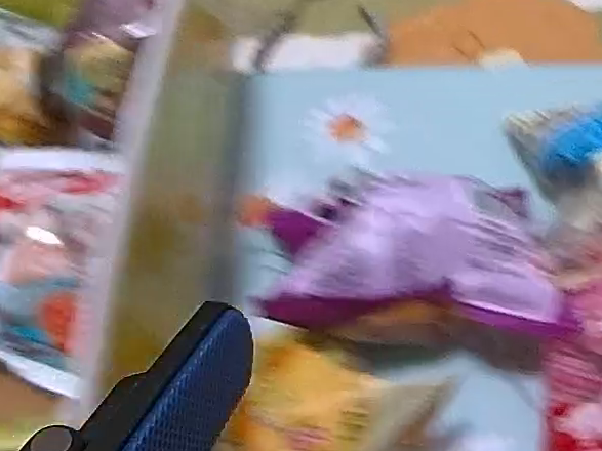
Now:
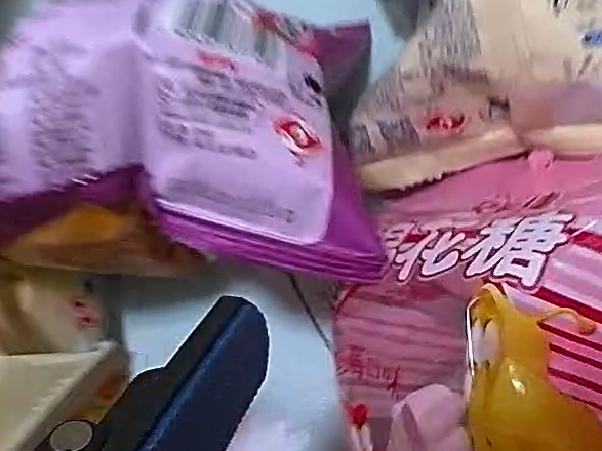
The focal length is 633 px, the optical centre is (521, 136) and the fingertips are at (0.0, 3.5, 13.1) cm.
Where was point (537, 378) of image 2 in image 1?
out of view
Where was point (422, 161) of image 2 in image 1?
[588, 276]
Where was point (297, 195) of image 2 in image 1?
[538, 295]
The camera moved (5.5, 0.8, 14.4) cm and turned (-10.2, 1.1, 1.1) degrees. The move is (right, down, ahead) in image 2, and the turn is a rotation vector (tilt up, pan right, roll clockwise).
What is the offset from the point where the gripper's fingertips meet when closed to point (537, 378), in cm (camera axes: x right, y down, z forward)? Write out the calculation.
Same point in image 1: out of view, so can't triangulate
Depth: about 11.0 cm
Right of the camera: about 0.3 cm
Down from the camera: about 4.5 cm
Offset = (right, down, depth) - fingertips = (0.3, 4.5, 11.0) - (0.0, 3.5, 13.1) = (0.3, 1.0, -2.1) cm
Between the fingers? yes
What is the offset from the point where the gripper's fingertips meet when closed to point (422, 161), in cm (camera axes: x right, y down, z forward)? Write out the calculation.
Same point in image 1: (588, 276)
Lens distortion: small
Corrected for the turn = (588, 276) rotated by (10.2, -1.1, -1.1) degrees = (576, 160)
Shift in x = 576 - 422 = 154 px
Pixels from centre = 576 - 521 = 55 px
Depth = (focal length * move right - pixels from centre * move ahead) / shift = (633 * 5.5 - 55 * 14.4) / 154 = (3481.5 - 792) / 154 = 2689.5 / 154 = 17.5 cm
Right of the camera = (x - centre x) * depth / focal length = (422 - 521) * 17.5 / 633 = -2.7 cm
Down from the camera = (y - centre y) * depth / focal length = (161 - 136) * 17.5 / 633 = 0.7 cm
Offset = (right, down, depth) - fingertips = (-2.7, 0.7, 17.5) - (0.0, 3.5, 13.1) = (-2.7, -2.8, 4.4) cm
Between the fingers? no
